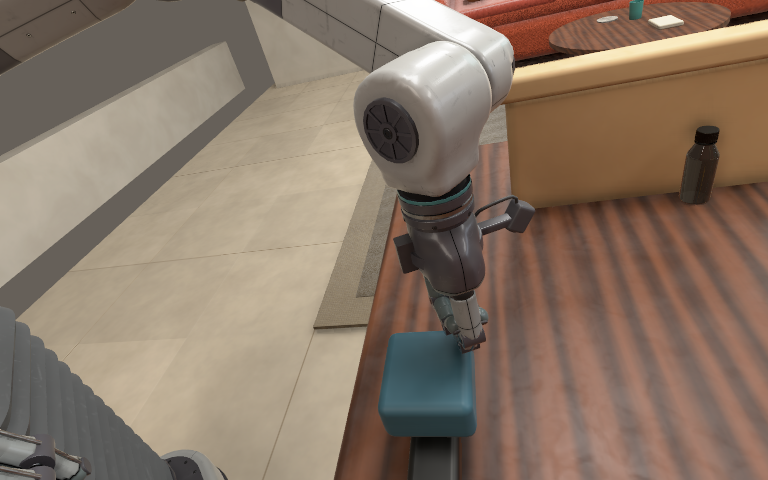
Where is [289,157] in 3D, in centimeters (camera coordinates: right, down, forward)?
(-73.1, -63.8, 333.7)

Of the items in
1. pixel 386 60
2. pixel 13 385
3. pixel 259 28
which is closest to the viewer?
pixel 386 60

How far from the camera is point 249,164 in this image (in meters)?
3.415

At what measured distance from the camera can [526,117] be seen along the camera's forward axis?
2.251ft

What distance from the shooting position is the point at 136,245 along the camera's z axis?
271.7 cm

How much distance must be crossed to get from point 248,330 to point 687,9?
3.000m

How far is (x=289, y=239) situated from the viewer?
234.6 cm

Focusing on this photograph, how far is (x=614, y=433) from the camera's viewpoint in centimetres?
43.8

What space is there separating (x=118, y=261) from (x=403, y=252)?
2761 millimetres

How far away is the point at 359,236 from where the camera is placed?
2.169 meters

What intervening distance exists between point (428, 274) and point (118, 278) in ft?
8.493

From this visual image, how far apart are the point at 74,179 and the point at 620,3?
13.407 ft

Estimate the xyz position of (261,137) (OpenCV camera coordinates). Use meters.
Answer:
(-1.107, -0.926, 3.900)

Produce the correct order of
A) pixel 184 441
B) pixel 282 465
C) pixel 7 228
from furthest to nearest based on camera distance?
pixel 7 228 > pixel 184 441 > pixel 282 465

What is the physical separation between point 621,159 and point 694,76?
0.146 m

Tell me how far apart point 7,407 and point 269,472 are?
34.33 inches

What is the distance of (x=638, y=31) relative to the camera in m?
2.405

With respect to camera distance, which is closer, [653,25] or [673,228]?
[673,228]

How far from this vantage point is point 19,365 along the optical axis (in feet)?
2.228

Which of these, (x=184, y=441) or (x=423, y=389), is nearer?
(x=423, y=389)

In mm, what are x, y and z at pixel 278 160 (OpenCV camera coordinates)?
(-816, -615, 3339)

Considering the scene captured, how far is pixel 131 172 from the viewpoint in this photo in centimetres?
376.3

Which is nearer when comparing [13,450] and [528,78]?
[13,450]
